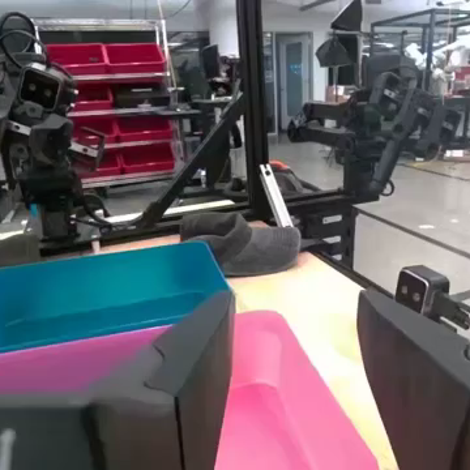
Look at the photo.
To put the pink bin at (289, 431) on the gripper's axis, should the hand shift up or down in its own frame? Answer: down
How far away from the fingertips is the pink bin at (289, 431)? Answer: ~0.249 m
